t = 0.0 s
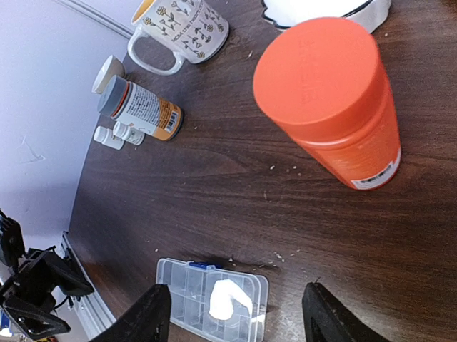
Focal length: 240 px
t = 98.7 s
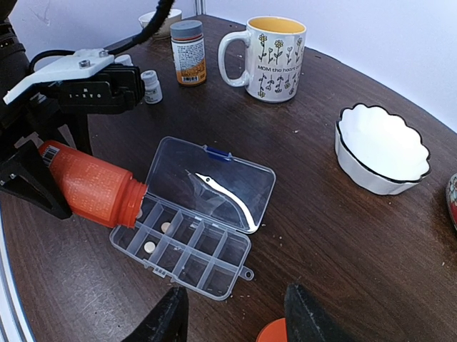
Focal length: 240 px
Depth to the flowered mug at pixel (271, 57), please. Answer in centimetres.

30.2 cm

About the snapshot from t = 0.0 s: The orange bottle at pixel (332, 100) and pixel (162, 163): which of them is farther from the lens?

Pixel (162, 163)

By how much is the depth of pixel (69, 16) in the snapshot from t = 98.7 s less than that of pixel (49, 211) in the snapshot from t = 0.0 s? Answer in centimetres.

14.4 cm

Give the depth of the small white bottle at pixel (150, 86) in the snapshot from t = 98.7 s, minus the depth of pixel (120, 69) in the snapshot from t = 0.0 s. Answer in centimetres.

-22.1 cm

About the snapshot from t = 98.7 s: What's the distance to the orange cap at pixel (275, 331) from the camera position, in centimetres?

17.3 cm

